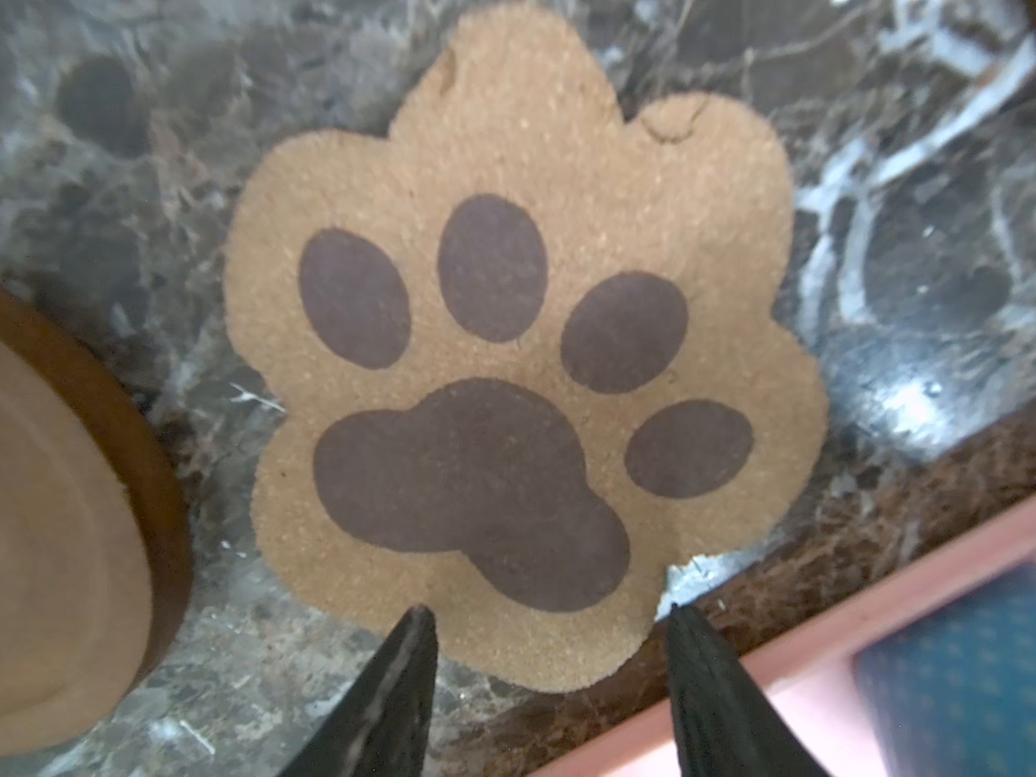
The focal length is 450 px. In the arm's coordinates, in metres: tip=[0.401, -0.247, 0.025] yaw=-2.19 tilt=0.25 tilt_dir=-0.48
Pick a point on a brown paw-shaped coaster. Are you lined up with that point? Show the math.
Brown paw-shaped coaster: at (521, 365)
Going straight down, the gripper lands at: (550, 603)
Gap right in the picture ≈ -0.006 m
Gap up in the picture ≈ 0.053 m
Picture right, in the arm's axes = (cos(yaw), sin(yaw)) = (cos(-2.19), sin(-2.19)) = (-0.580, -0.814)
Picture up, in the arm's axes = (-sin(yaw), cos(yaw)) = (0.814, -0.580)
Move = gap right × picture right + gap up × picture up = -0.006 × (-0.580, -0.814) + 0.053 × (0.814, -0.580) = (0.047, -0.026) m
New position = tip + move = (0.401, -0.247) + (0.047, -0.026) = (0.448, -0.273) m
Distance to move = √(0.047² + (-0.026)²) = 0.054 m
Lined up (within 0.02 m)? 0.054 ≥ 0.02, so no
